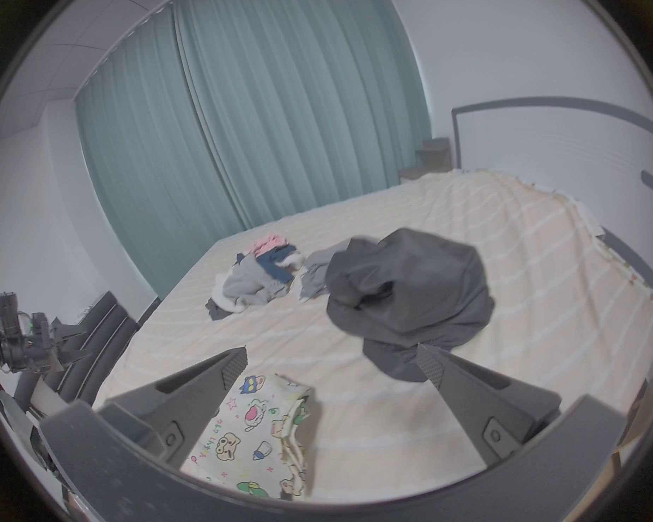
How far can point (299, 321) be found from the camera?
0.428 metres

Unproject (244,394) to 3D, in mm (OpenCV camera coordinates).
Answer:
(-141, 231, 258)

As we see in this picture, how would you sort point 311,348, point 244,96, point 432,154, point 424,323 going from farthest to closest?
point 432,154
point 244,96
point 311,348
point 424,323

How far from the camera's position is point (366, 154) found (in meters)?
1.276

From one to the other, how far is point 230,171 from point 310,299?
4.252 ft

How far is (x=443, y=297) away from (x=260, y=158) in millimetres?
1461

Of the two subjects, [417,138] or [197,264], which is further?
[417,138]

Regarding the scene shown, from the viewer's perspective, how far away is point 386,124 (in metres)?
1.174

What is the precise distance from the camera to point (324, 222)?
94.1cm

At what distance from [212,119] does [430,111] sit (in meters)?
1.696

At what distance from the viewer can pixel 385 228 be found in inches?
26.90

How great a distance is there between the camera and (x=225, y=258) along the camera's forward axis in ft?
3.201

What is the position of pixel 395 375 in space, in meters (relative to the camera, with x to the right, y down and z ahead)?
(0.111, 0.184, 0.254)

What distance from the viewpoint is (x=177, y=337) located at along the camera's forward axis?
0.497 m

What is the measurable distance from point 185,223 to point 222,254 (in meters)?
0.809

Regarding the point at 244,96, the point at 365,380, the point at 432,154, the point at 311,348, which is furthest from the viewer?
the point at 432,154

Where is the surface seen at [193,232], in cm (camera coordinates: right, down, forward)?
(-125.7, -26.0, 148.9)

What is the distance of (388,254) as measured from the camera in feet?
0.697

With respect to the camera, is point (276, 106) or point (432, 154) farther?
point (432, 154)

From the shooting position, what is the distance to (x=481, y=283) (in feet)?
0.690

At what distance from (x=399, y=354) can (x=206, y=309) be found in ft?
2.137

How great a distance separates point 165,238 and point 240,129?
4.251 ft

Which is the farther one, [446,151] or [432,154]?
[432,154]
